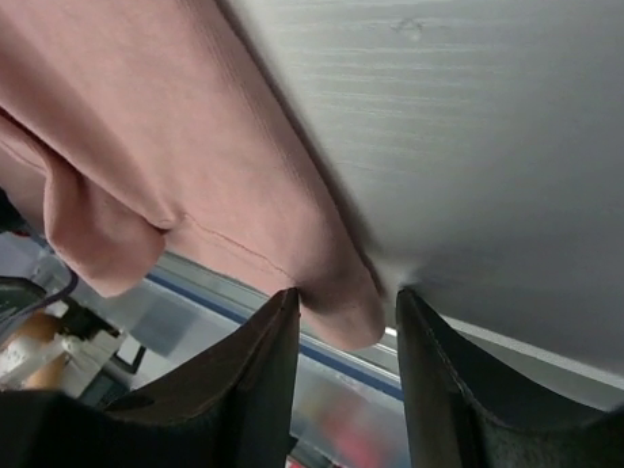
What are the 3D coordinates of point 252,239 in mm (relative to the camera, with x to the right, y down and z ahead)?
(-17, 2, 154)

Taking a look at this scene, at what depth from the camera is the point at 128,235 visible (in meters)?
0.197

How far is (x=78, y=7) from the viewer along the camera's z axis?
0.362ft

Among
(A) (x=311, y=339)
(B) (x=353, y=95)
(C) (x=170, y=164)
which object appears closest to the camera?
(B) (x=353, y=95)

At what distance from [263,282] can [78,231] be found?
0.069 meters

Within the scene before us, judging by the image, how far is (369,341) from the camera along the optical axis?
0.536 feet

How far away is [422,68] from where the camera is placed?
7.7 cm

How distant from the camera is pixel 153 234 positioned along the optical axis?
199 mm

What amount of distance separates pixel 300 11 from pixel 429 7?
2.3 cm

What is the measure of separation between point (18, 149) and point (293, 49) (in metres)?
0.126

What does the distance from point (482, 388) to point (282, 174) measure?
6.3 cm

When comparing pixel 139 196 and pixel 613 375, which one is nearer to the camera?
pixel 613 375

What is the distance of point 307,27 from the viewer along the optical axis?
84 millimetres

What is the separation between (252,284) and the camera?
18.2cm

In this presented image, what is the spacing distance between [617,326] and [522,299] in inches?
0.78

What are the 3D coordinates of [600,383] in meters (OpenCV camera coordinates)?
(0.070, 0.037, 0.125)

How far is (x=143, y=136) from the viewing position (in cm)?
14.6

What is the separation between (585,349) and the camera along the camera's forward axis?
0.116 meters

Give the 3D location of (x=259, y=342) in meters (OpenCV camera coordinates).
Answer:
(-0.009, 0.020, 0.099)

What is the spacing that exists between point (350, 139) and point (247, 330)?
0.043 meters

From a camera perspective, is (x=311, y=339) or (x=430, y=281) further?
(x=311, y=339)

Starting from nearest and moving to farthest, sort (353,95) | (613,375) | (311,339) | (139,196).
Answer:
(353,95) → (613,375) → (139,196) → (311,339)
